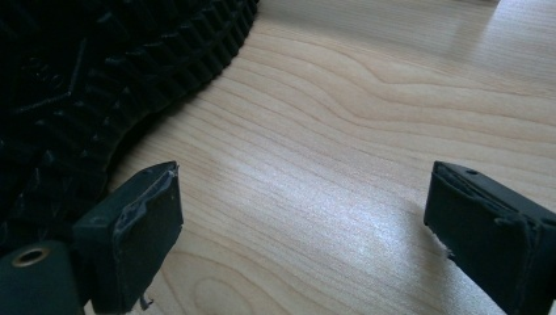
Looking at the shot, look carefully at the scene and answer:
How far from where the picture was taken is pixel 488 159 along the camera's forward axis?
112 mm

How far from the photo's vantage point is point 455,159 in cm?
11.4

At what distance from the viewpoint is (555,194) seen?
0.102 m

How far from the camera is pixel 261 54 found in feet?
0.532

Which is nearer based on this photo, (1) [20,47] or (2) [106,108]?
(1) [20,47]

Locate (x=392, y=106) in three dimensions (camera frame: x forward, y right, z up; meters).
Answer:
(0.131, 0.053, 0.024)

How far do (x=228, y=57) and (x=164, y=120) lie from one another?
49 mm

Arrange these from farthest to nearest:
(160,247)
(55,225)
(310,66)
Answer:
(310,66), (55,225), (160,247)

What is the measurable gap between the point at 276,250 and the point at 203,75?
0.095m

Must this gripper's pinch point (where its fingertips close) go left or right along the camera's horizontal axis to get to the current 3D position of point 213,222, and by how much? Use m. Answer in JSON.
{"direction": "left", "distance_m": 0.035}

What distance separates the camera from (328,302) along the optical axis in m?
0.096

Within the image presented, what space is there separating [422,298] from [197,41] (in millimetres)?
140

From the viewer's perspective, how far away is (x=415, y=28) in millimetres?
154

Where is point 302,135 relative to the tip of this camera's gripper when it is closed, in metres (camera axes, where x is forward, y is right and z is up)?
(0.018, 0.003, 0.018)

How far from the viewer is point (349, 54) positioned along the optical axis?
152 mm

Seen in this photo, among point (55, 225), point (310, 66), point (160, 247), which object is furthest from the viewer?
point (310, 66)

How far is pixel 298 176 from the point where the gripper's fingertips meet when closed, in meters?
0.009

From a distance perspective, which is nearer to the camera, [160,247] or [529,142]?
[160,247]

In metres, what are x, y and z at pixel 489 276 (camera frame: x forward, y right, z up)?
(0.067, 0.051, -0.028)

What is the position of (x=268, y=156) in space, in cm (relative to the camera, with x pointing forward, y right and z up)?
(12.8, -0.4, 0.1)

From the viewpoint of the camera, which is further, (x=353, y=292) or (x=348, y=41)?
(x=348, y=41)

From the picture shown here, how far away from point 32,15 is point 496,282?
147 millimetres

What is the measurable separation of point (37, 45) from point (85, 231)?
0.235ft

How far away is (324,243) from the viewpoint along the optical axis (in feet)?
0.347

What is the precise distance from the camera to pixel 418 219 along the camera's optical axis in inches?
4.13

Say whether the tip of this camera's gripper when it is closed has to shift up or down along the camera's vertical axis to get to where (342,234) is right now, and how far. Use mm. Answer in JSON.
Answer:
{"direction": "down", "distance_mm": 20}

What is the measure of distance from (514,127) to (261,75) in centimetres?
11.7
